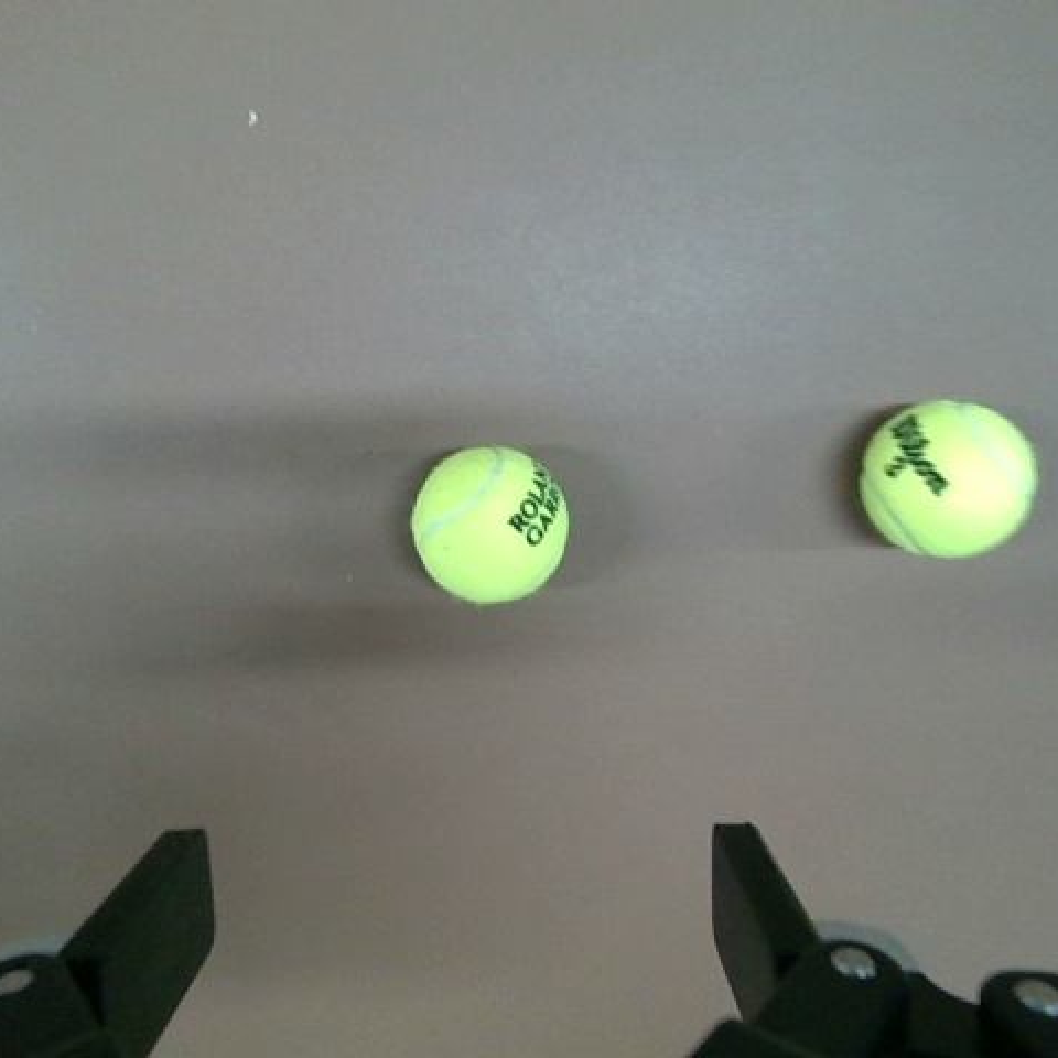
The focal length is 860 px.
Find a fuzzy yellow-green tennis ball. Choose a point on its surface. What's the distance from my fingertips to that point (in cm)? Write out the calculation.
Where the fingertips would meet: at (462, 843), depth ~ 16.4 cm
Fuzzy yellow-green tennis ball: at (946, 468), depth ~ 34.4 cm
Ahead = object depth - fingertip depth = 34.4 - 16.4 = 18.0 cm
Right of the fingertips ~ 18.4 cm
Down from the fingertips ~ -8.6 cm
Total distance = sqrt(ahead**2 + right**2 + down**2) = sqrt(18.0**2 + 18.4**2 + (-8.6)**2) = 27.1 cm
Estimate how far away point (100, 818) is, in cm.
43.0
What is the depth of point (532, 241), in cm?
37.7
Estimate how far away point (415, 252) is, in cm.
37.7
